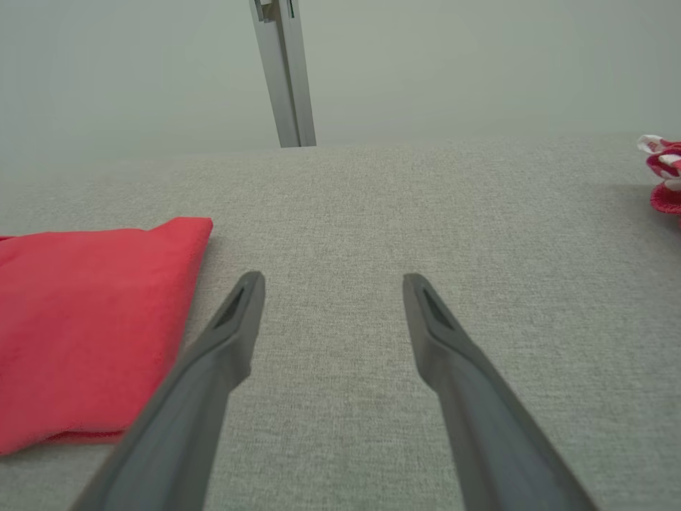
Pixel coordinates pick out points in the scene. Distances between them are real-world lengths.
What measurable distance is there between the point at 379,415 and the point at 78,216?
0.33m

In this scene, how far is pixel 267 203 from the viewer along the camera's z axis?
0.29 metres

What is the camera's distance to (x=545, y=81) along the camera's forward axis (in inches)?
24.05

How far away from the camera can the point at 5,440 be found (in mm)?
145

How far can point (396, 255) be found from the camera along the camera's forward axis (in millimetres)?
233

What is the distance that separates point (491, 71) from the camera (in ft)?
1.99

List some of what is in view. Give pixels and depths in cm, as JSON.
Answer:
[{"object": "garment", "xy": [24, 319], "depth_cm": 17.6}]

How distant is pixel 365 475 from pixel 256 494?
46 mm

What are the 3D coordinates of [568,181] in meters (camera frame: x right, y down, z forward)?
(0.185, -0.060, 0.292)

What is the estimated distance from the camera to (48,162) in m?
0.78

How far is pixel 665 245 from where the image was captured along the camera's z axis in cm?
22.7

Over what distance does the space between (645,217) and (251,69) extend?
2.026 ft

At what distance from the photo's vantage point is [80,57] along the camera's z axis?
2.054 ft

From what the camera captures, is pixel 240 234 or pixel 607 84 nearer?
pixel 240 234

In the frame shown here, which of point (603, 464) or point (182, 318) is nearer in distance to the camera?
point (603, 464)

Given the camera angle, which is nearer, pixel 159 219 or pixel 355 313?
pixel 355 313

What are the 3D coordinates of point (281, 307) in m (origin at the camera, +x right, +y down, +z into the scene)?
(-0.035, 0.031, 0.207)

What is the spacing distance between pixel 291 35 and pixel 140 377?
0.61 meters
